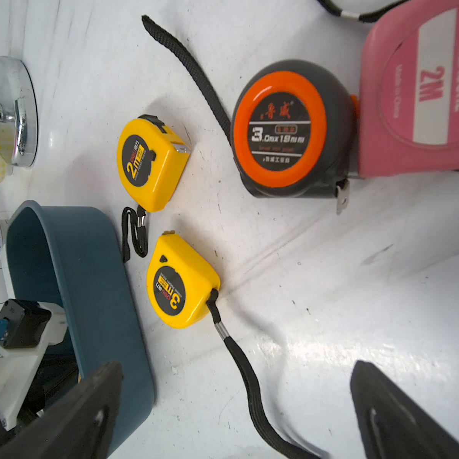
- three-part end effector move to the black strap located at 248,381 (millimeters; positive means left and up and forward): [-6, -61, 40]
